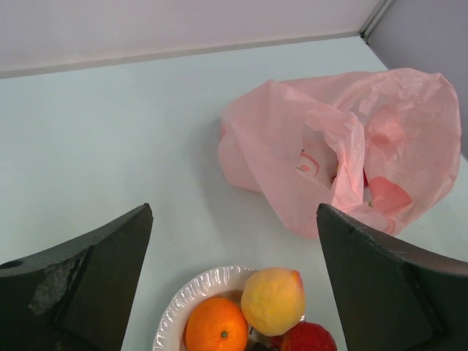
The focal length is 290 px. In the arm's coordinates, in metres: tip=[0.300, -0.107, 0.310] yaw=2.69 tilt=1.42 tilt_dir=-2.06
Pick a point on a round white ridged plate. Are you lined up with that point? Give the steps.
Round white ridged plate: at (183, 296)
Where the gripper would land if it went straight down: (190, 292)
Offset right in the picture ≈ -0.009 m
Offset up in the picture ≈ -0.005 m
Picture right, in the arm's axes = (cos(yaw), sin(yaw)) = (cos(2.69), sin(2.69)) = (-0.900, 0.436)
Picture up, in the arm's axes = (-sin(yaw), cos(yaw)) = (-0.436, -0.900)
Move = offset right × picture right + offset up × picture up = -0.009 × (-0.900, 0.436) + (-0.005) × (-0.436, -0.900) = (0.010, 0.001) m
Goal = tip + move = (0.300, -0.107) + (0.010, 0.001) = (0.310, -0.106) m
Length of the move = √(0.010² + 0.001²) = 0.010 m
Lined up (within 0.02 m)? 0.010 < 0.02, so yes
